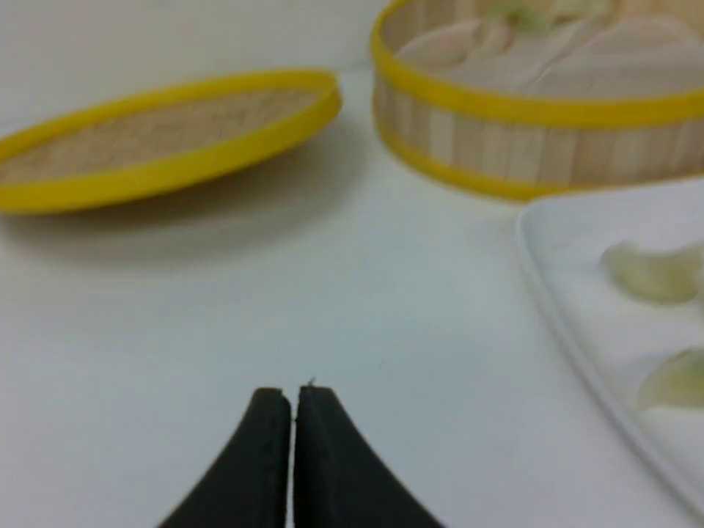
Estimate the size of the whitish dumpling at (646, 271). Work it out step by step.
True size ≈ 4.5 cm
Endpoints: (607, 270), (695, 274)
Apparent size = √((695 - 607)² + (274 - 270)²) = 88 px
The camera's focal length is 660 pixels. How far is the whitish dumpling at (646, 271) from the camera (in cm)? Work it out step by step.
Distance = focal length × true size / apparent size = 660 × 4.5 / 88 = 33.8 cm
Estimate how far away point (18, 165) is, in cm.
47.8
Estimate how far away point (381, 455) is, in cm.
28.3
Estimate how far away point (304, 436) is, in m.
0.098
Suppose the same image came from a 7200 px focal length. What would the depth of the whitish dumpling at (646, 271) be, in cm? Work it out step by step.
Distance = focal length × true size / apparent size = 7200 × 4.5 / 88 = 368.2 cm
